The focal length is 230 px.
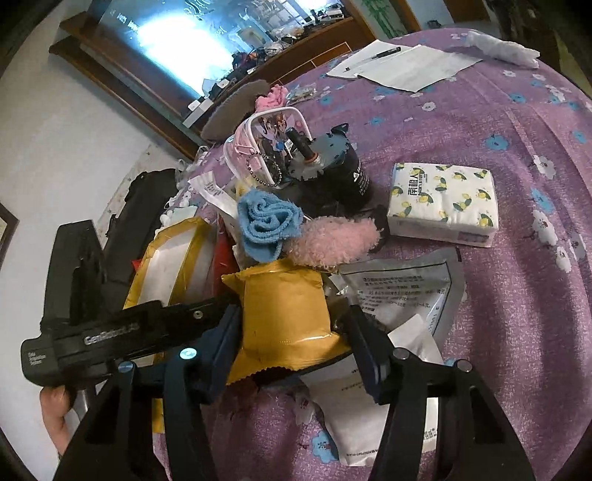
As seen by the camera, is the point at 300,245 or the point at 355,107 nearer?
the point at 300,245

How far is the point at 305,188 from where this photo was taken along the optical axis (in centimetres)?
16.9

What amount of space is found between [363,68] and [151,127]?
1.573m

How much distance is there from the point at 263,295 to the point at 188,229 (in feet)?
0.828

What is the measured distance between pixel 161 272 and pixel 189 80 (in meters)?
1.553

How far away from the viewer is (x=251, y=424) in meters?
0.138

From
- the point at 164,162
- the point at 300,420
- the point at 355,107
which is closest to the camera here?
the point at 300,420

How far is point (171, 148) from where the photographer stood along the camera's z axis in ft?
5.215

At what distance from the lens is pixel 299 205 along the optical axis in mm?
179

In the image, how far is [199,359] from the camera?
0.235 ft

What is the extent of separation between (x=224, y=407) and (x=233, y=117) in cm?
61.9

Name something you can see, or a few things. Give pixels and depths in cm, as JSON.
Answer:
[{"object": "rolled blue cloth", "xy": [265, 222], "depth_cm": 12.8}, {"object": "silver pouch", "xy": [407, 292], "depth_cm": 10.9}, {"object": "yellow foil packet", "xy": [285, 318], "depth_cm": 10.7}, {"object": "lemon-print tissue pack", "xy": [442, 204], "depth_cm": 11.1}]

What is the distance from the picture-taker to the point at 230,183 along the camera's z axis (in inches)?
14.31

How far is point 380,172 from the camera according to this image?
18.9 centimetres

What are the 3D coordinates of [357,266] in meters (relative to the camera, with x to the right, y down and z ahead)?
(0.037, 0.009, 0.127)

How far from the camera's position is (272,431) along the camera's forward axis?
0.412 ft

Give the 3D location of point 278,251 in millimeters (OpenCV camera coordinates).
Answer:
(-8, 1, 128)

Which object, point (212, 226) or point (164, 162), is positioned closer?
point (212, 226)
